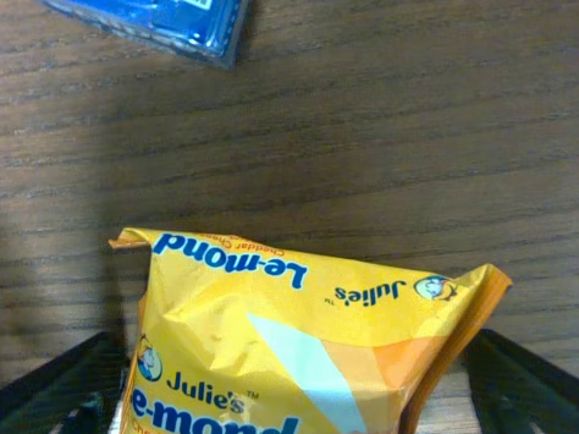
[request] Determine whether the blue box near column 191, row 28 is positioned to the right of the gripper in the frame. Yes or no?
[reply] no
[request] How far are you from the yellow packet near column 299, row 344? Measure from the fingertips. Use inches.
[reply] 1.2
